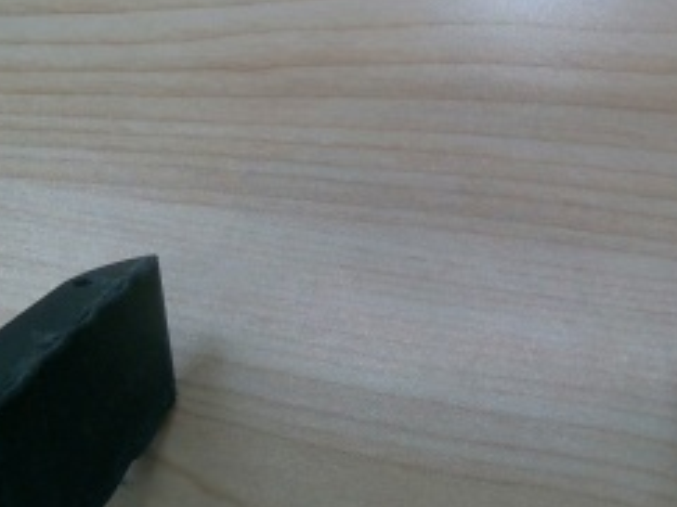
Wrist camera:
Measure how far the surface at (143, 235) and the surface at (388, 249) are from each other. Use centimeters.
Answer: 4.5 centimeters.
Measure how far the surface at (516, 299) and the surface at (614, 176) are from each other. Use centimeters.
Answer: 3.2 centimeters.
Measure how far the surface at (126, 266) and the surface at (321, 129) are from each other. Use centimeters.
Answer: 5.3 centimeters.
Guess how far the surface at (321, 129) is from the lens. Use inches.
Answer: 4.8 inches.
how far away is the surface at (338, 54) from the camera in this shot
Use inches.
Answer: 5.1 inches.
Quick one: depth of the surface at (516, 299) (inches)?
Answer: 4.0 inches.
